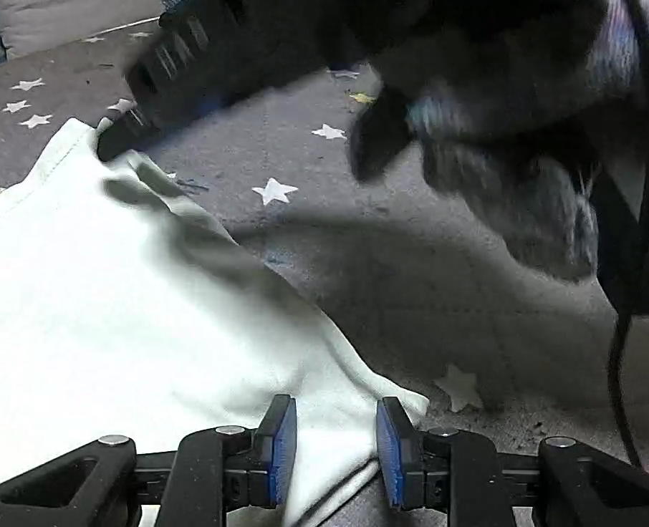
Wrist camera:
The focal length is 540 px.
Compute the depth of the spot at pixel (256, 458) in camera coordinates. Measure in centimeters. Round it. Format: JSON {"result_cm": 10}
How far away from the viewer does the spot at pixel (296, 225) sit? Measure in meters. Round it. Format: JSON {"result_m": 0.28}
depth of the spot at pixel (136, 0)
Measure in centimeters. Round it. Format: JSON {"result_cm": 163}
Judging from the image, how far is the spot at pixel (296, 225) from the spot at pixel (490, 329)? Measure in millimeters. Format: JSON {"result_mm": 111}
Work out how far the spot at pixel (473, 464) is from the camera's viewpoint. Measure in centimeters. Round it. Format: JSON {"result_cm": 9}
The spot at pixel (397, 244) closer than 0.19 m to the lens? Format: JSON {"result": false}
